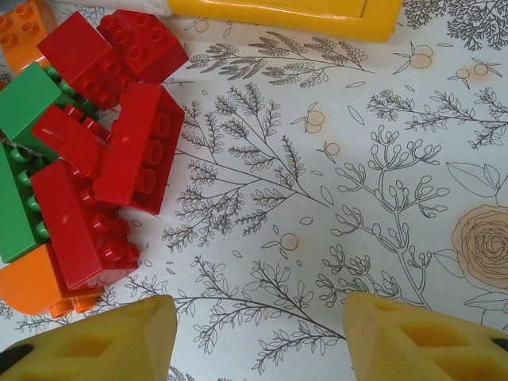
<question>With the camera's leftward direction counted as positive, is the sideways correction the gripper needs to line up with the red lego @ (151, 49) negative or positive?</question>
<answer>positive</answer>
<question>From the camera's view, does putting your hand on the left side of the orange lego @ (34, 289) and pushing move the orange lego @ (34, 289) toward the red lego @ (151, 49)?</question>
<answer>yes</answer>
